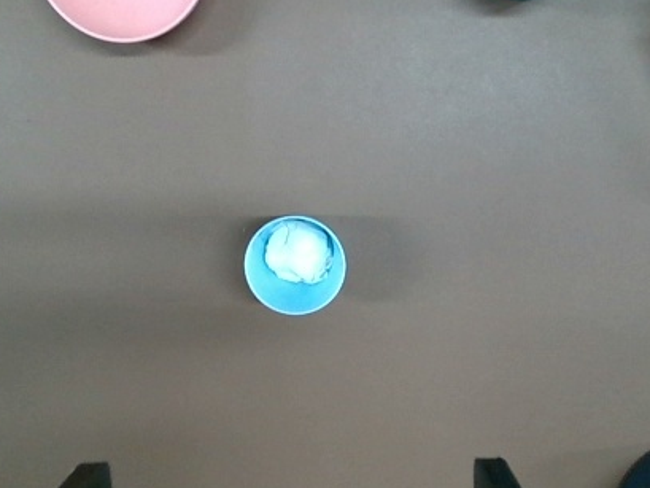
<question>From this vantage point, how far off is pixel [434, 309]? Reply in plain English.</question>
<answer>It's 55.3 cm away.</answer>
<question>Along the viewing direction, how far away is pixel [574, 255]? Reply in plain English.</question>
<answer>Around 54.1 cm.</answer>
<question>Estimate the camera's range to pixel [216, 94]. Reply in plain English.</question>
<answer>The camera is 52.3 cm from pixel [216, 94].</answer>
<question>Pixel [216, 94] from pixel [81, 374], distance? Reply in plain English.</question>
<answer>My estimate is 28.5 cm.</answer>
<question>Is pixel [81, 374] less than 27 cm away from where the picture was taken?</question>
<answer>No.</answer>
<question>How far does the camera sit from pixel [56, 472]? Reply in plain English.</question>
<answer>I'd say 58.8 cm.</answer>
